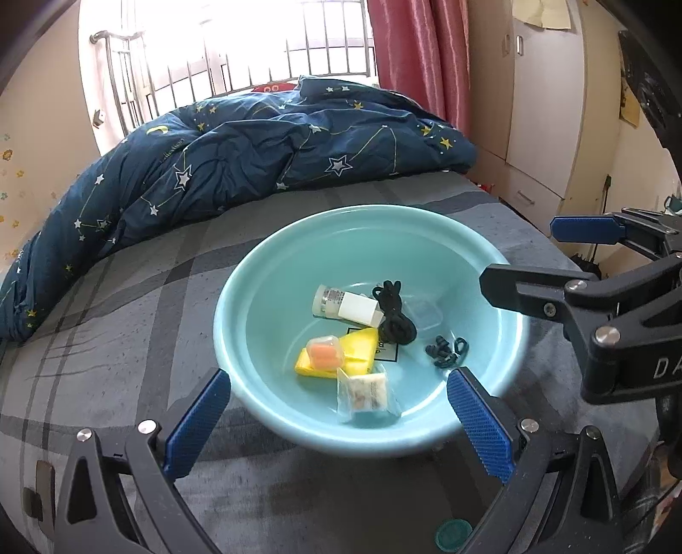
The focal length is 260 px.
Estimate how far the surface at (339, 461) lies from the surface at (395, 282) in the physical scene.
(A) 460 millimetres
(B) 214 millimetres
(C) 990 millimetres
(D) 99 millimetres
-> (B) 214 millimetres
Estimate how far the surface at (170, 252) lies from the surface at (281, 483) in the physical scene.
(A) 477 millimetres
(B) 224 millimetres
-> (A) 477 millimetres
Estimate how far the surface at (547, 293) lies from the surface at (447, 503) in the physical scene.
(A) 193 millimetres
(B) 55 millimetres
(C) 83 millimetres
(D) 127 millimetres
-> (A) 193 millimetres
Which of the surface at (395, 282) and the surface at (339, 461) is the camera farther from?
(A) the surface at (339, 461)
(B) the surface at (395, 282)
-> (B) the surface at (395, 282)
